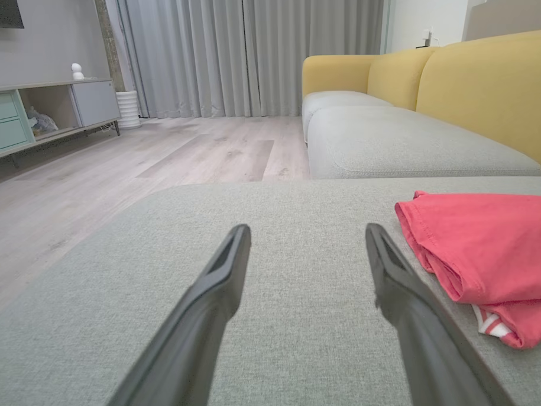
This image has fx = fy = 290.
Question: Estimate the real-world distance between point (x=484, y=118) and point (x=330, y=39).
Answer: About 2880 millimeters

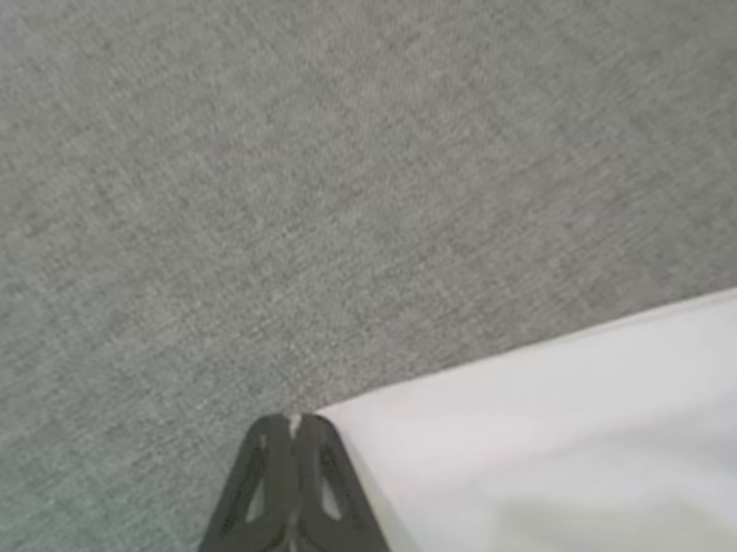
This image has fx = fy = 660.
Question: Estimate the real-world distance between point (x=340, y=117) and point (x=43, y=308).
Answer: About 57 millimeters

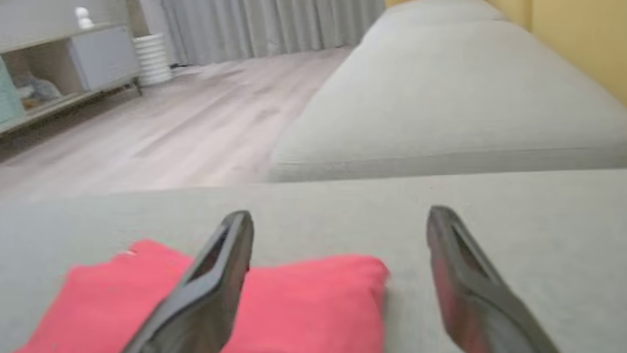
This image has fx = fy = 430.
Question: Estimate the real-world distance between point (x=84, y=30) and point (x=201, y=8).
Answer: About 1414 millimeters

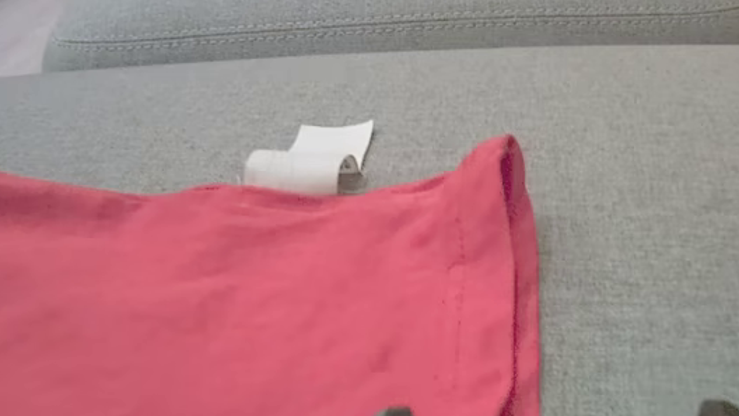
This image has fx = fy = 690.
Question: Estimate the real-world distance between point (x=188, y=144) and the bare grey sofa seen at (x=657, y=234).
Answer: About 161 millimeters

